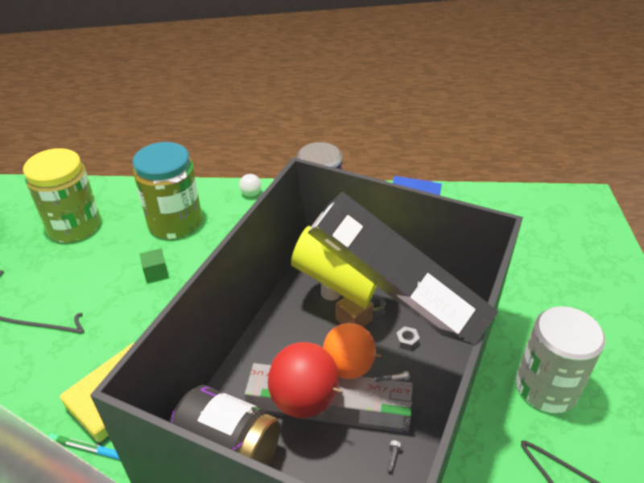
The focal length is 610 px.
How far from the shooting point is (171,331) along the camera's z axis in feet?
2.042

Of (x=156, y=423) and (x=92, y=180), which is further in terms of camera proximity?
(x=92, y=180)

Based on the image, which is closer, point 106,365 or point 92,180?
point 106,365

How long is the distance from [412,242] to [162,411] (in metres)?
0.372

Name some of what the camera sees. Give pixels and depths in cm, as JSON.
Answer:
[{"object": "pen", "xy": [84, 446], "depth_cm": 67.5}, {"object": "jar", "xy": [167, 190], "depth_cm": 87.1}, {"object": "block", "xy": [353, 312], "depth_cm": 77.7}, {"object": "box", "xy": [402, 270], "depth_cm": 56.7}]

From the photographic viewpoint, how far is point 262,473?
18.98 inches

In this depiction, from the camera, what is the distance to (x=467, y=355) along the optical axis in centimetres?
76.8

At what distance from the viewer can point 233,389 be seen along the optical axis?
2.409ft

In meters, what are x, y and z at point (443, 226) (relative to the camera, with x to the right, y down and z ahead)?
(0.152, -0.019, 0.760)

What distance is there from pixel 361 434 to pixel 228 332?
0.663ft

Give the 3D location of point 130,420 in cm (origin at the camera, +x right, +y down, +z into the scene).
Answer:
(-16.8, 15.7, 53.2)

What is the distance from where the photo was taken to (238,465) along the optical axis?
1.616ft

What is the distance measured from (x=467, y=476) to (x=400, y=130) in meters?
2.239

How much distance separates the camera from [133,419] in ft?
1.732

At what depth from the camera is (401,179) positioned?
94.4 centimetres

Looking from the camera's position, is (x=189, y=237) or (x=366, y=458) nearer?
(x=366, y=458)

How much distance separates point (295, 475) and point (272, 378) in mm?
114

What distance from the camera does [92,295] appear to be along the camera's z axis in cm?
85.4
